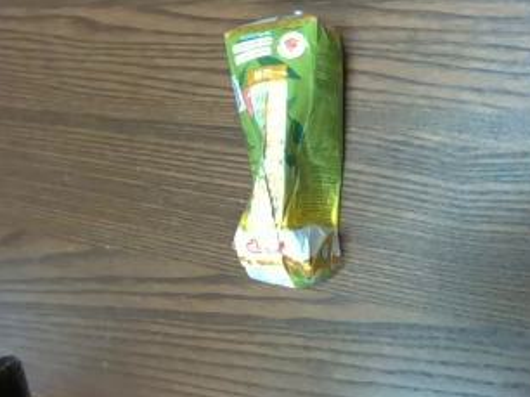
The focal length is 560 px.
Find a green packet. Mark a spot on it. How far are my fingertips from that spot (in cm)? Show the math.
Where the fingertips would meet: pixel (296, 391), depth ~ 9.5 cm
Green packet: pixel (281, 49), depth ~ 28.0 cm
Forward = object depth - fingertip depth = 28.0 - 9.5 = 18.5 cm
Right of the fingertips ~ -0.8 cm
Down from the fingertips ~ -10.2 cm
Distance = sqrt(forward**2 + right**2 + down**2) = sqrt(18.5**2 + (-0.8)**2 + (-10.2)**2) = 21.1 cm
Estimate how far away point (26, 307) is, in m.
0.421
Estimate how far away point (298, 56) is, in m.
0.278
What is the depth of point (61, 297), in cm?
40.7
